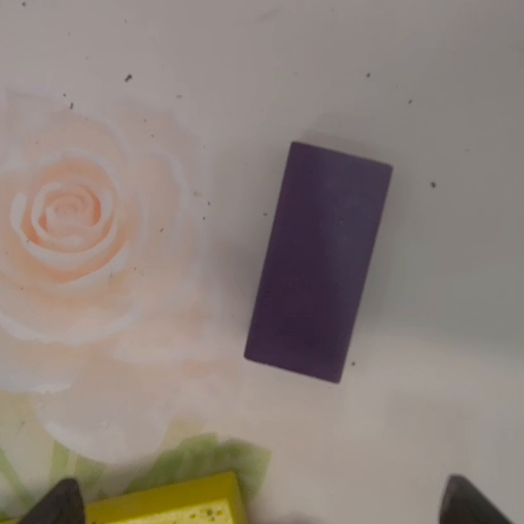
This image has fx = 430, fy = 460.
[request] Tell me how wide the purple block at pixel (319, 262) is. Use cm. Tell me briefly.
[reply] Around 3.0 cm across.
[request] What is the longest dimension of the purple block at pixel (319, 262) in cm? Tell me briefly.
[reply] around 6.2 cm
